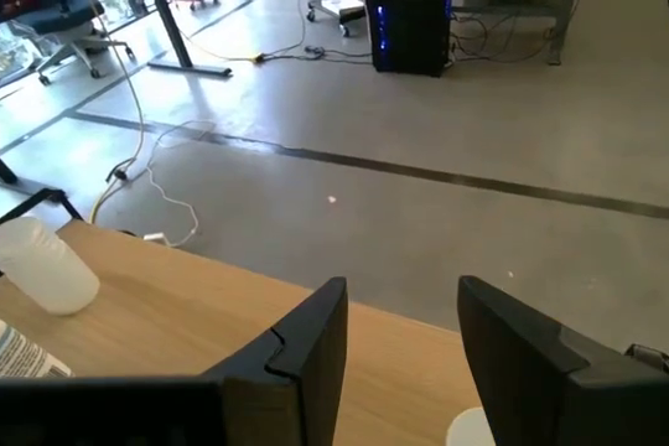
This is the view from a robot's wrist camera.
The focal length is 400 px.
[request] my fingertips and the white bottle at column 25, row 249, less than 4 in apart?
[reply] Nope.
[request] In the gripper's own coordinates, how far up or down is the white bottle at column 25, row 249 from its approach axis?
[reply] Down 1.4 in.
